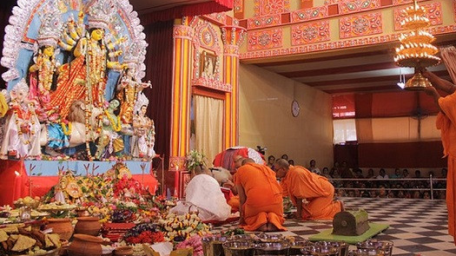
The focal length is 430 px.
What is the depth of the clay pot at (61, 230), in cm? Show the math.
Edge pixels: (45, 226), (73, 226)
True span ≈ 21.8 cm
Span in the image = 73 − 45 = 28 px
Depth = focal length × true span ÷ span in the image = 430 × 21.8 ÷ 28 = 334.8 cm
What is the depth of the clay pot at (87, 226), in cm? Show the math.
Edge pixels: (74, 226), (101, 226)
True span ≈ 21.6 cm
Span in the image = 101 − 74 = 27 px
Depth = focal length × true span ÷ span in the image = 430 × 21.6 ÷ 27 = 344.0 cm
